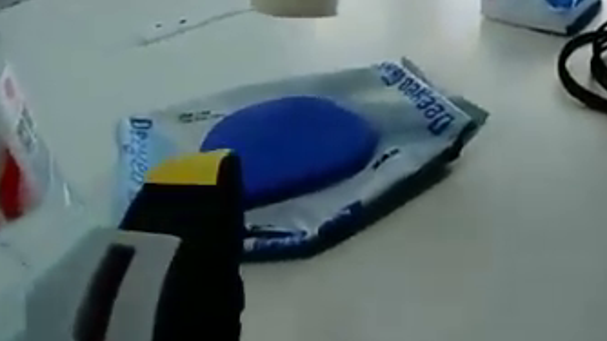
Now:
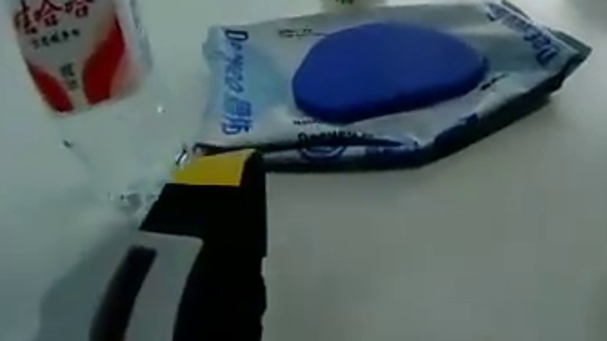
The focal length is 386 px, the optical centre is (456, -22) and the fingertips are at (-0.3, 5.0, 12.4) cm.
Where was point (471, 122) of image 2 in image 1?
[355, 210]
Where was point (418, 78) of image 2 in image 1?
[310, 159]
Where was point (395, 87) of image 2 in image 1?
[287, 171]
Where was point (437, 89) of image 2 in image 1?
[327, 171]
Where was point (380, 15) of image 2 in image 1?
[280, 89]
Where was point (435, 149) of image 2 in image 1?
[320, 240]
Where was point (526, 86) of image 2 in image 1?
[415, 164]
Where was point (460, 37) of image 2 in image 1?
[355, 108]
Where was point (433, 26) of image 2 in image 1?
[330, 97]
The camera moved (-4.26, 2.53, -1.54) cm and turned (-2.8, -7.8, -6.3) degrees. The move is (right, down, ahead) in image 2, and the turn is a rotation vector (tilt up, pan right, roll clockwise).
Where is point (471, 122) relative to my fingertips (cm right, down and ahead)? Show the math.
In image 1: (355, 210)
Lens distortion: too large to triangulate
Depth ≈ 17.6 cm
Right of the camera ≈ 0.7 cm
Down from the camera ≈ 6.9 cm
From the fingertips = (right, down, depth) − fingertips = (0.7, 6.9, 17.6) − (-0.3, 5.0, 12.4) = (1.0, 1.9, 5.2) cm
Between the fingers? no
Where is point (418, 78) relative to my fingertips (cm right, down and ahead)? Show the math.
In image 1: (310, 159)
Lens distortion: too large to triangulate
Depth ≈ 20.5 cm
Right of the camera ≈ -2.0 cm
Down from the camera ≈ 5.5 cm
From the fingertips = (right, down, depth) − fingertips = (-2.0, 5.5, 20.5) − (-0.3, 5.0, 12.4) = (-1.7, 0.5, 8.1) cm
Between the fingers? no
